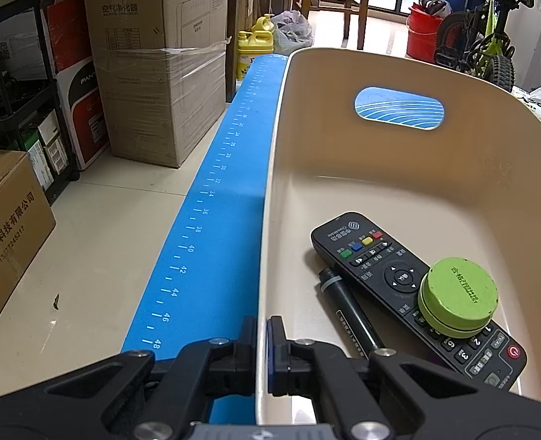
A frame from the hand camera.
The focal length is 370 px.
(1) Point (149, 92) or point (215, 163), farther from camera?
[a] point (149, 92) [b] point (215, 163)
Solution: [a]
(2) How much more remote from the camera is point (28, 165) than point (444, 334)?
[a] 555 mm [b] 173 mm [c] 995 mm [d] 310 mm
Solution: [a]
(3) Which one's further back, point (190, 12) or point (187, 290)?
[a] point (187, 290) [b] point (190, 12)
Solution: [b]
(4) At what distance from the camera does point (238, 44) appear?
[a] 1347 mm [b] 2455 mm
Solution: [a]
(5) How distant is point (215, 163) from point (149, 92)?
[a] 696 mm [b] 347 mm [c] 1396 mm
Solution: [a]
(6) Measure point (190, 12) to point (444, 334), straight line.
[a] 949 mm [b] 1880 mm [c] 241 mm [d] 478 mm
Solution: [a]
